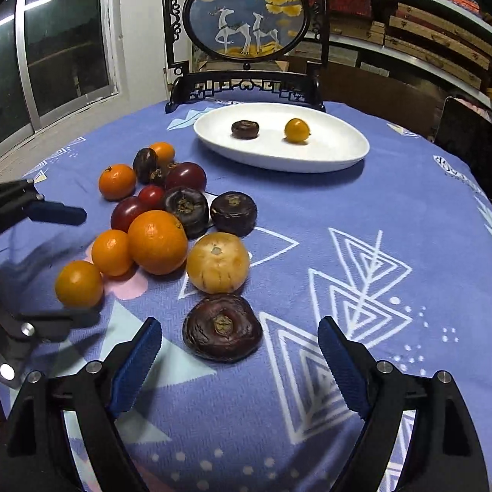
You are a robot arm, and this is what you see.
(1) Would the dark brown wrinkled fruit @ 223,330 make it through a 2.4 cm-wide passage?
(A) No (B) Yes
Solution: A
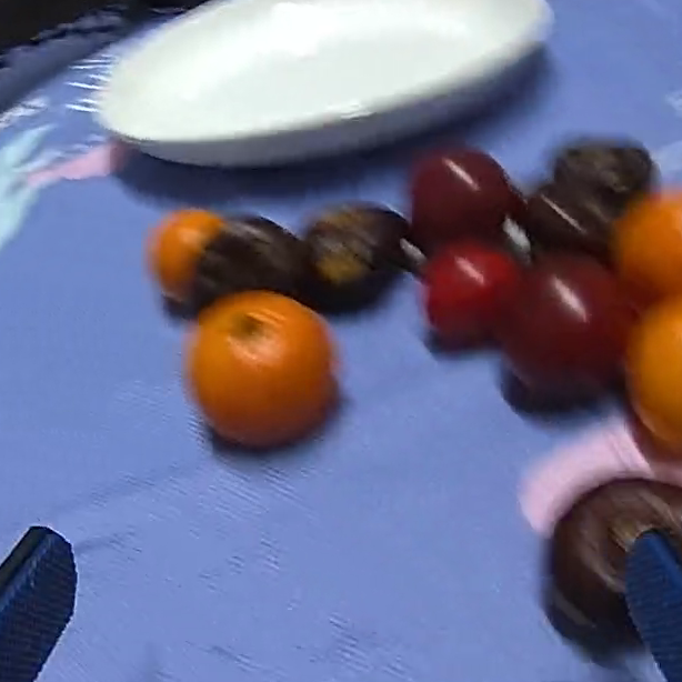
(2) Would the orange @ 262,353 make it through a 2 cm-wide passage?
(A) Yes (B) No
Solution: B
